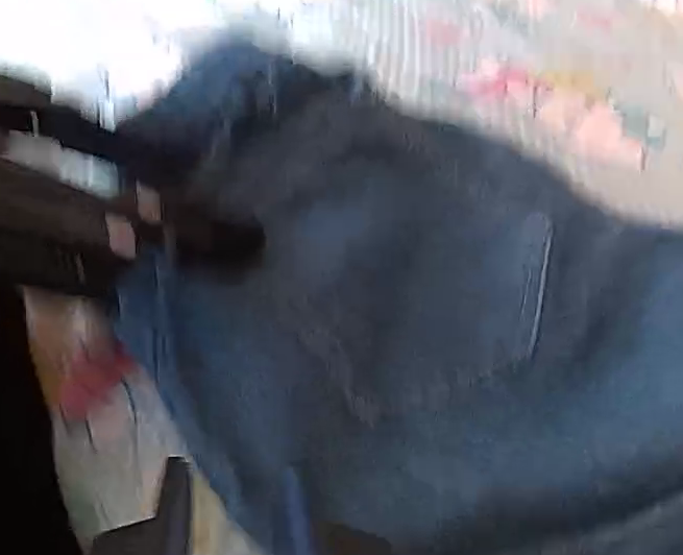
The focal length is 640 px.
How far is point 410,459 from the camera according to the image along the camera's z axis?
165 mm

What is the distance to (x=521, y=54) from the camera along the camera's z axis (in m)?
0.372

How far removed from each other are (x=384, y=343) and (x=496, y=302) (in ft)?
0.133

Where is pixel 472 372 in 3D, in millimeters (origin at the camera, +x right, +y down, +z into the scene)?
(39, 27, 183)

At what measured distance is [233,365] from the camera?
176mm

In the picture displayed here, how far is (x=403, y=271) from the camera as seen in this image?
20.1 centimetres

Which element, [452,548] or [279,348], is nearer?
[452,548]

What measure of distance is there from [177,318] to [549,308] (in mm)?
116

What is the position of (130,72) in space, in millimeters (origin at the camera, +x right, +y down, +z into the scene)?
(-117, -120, 340)

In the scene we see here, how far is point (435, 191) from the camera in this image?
0.733ft

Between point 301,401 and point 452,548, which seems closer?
point 452,548

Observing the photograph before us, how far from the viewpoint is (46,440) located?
7.38 inches

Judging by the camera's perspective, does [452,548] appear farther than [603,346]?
No

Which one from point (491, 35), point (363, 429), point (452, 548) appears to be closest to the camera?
point (452, 548)

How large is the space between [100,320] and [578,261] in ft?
0.552

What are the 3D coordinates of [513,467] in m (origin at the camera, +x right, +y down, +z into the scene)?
(0.048, 0.050, 0.165)

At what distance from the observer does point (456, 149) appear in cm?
23.9

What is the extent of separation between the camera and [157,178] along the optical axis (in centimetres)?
21.6

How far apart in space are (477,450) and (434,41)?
0.288 meters

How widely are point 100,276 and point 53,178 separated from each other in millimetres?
25

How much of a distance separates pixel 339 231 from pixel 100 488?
0.110 m

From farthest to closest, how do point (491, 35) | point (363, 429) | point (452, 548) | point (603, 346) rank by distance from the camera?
point (491, 35), point (603, 346), point (363, 429), point (452, 548)

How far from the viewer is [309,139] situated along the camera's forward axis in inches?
8.88
